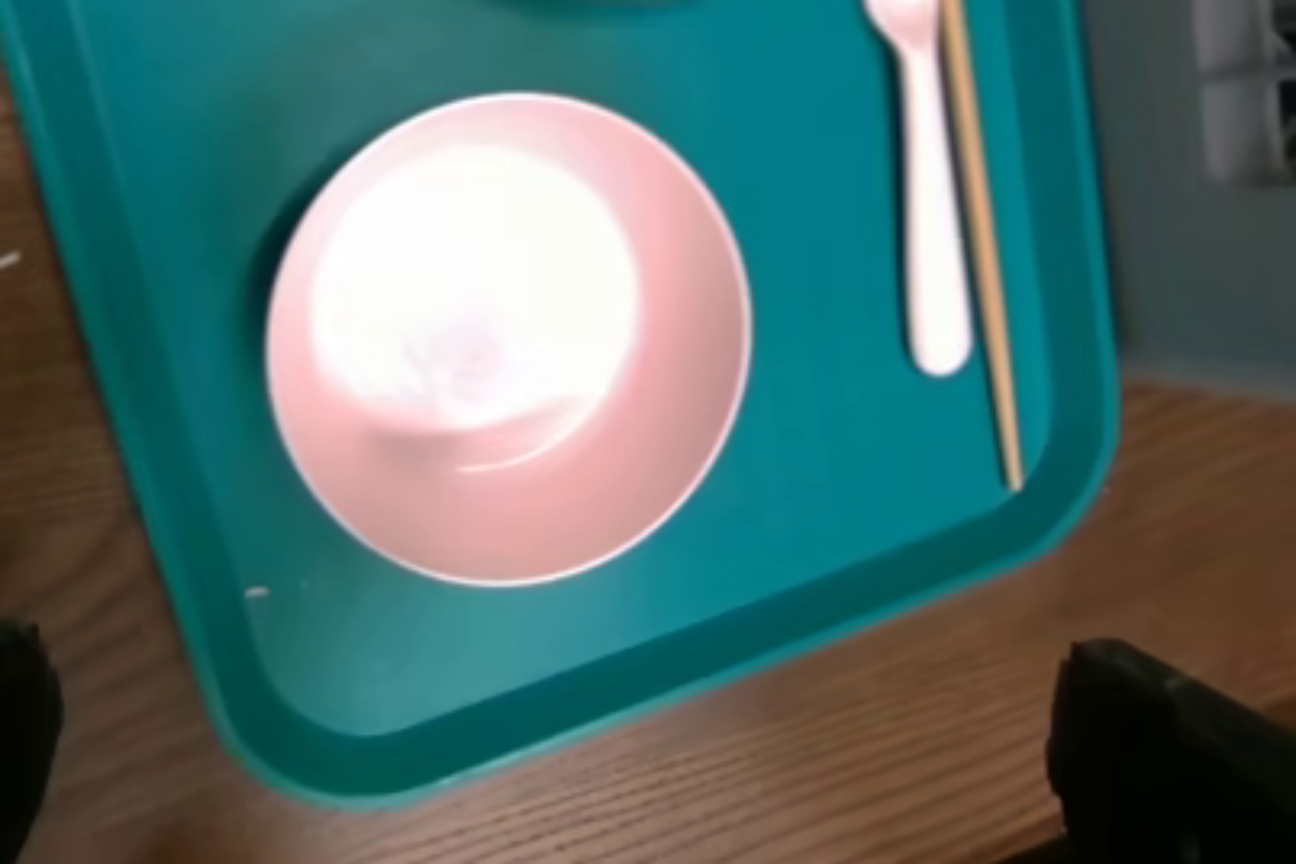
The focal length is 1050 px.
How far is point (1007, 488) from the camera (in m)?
0.361
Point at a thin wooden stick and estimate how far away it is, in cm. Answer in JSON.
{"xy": [988, 275], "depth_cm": 34.2}
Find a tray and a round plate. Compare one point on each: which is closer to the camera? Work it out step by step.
Tray: pixel (243, 14), depth ≈ 27.1 cm
Round plate: pixel (501, 452), depth ≈ 29.9 cm
Comparison: 27.1 < 29.9
Answer: tray
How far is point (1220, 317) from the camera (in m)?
0.316
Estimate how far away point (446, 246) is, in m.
0.290
